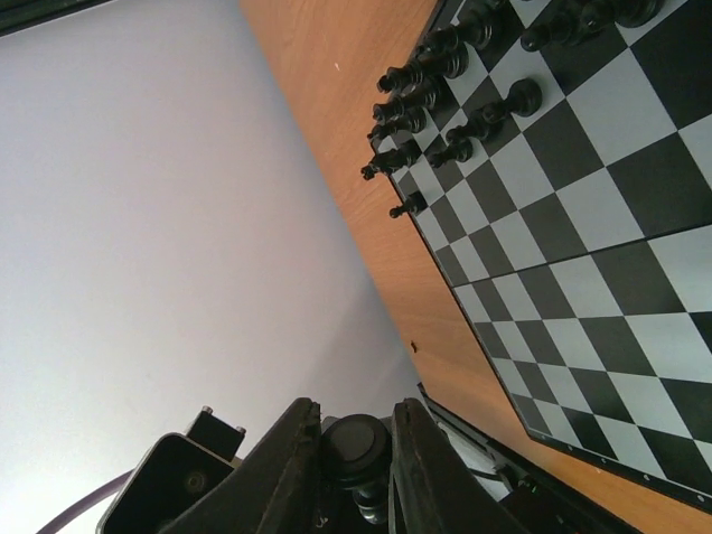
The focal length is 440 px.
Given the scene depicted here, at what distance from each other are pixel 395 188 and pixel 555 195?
17.6 cm

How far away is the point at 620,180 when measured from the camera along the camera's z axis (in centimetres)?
16.7

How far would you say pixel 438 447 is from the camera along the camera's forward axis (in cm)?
6.8

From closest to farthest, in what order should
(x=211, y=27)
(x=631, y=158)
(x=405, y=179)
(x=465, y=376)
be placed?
(x=631, y=158)
(x=405, y=179)
(x=465, y=376)
(x=211, y=27)

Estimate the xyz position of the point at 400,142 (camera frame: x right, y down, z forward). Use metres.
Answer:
(0.032, -0.091, 0.319)

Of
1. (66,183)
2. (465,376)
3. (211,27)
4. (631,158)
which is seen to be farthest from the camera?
(211,27)

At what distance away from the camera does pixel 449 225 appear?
0.311 metres

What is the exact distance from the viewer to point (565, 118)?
177 millimetres

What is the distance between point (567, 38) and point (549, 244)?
0.327 feet

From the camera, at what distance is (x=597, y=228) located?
189 millimetres

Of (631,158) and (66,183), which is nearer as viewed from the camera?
(631,158)

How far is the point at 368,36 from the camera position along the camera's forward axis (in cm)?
32.0

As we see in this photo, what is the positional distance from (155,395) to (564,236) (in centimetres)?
59.0

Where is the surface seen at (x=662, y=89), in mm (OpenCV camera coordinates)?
(98, -57, 138)

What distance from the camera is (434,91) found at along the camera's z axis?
241 millimetres

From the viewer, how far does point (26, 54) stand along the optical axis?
1.912 feet

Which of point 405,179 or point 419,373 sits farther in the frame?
point 419,373

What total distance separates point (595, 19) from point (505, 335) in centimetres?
21.5

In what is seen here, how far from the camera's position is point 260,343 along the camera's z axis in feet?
2.133

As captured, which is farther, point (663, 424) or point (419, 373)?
point (419, 373)

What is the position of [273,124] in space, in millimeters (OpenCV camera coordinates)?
(-124, -215, 661)

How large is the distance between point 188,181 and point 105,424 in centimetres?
35.7

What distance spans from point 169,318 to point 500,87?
0.557 metres
